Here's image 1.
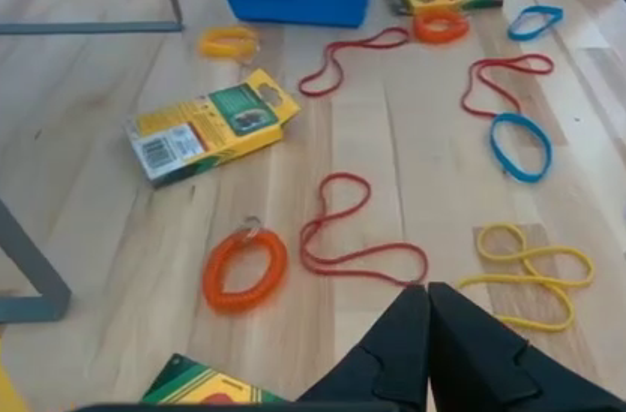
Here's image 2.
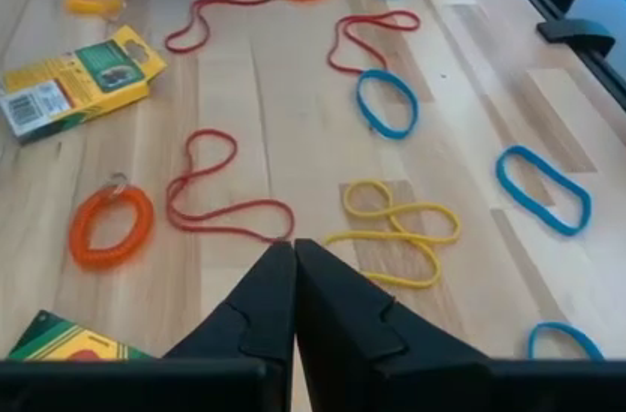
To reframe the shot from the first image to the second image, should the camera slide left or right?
right
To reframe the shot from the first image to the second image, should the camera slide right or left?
right
